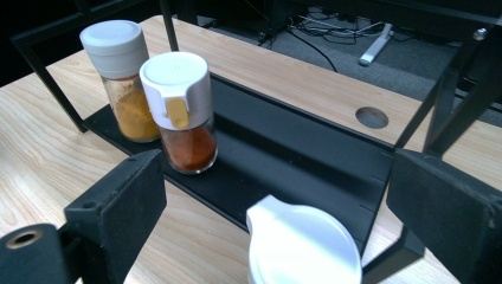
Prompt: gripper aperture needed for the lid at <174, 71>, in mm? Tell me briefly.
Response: I'd estimate 55 mm.

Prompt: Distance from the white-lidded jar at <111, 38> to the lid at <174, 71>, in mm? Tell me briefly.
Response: Approximately 75 mm.

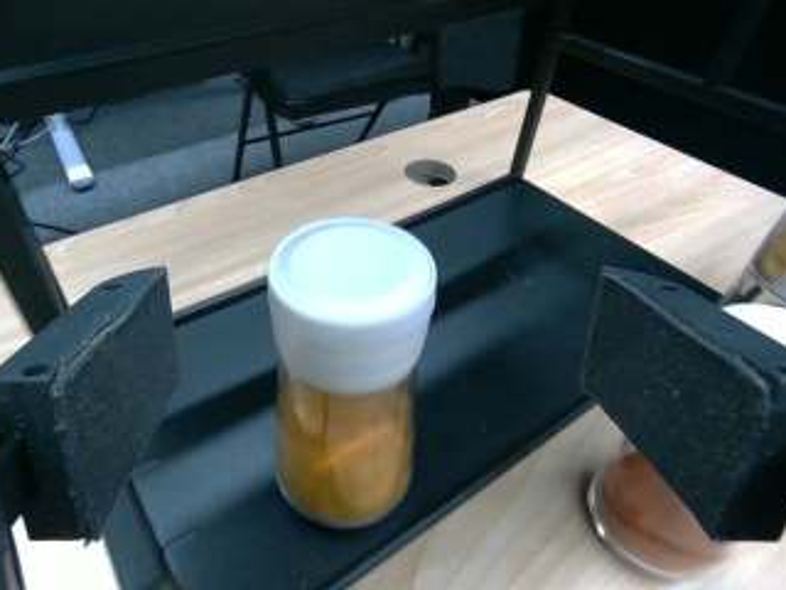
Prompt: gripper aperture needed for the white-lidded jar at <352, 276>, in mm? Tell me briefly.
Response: I'd estimate 48 mm.

